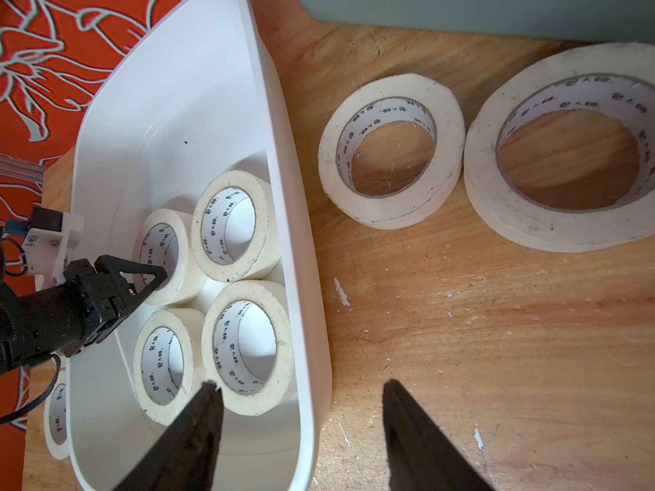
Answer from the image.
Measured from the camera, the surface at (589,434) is 19 cm away.
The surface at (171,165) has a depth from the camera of 41 cm.
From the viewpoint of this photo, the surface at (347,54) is 30 cm away.
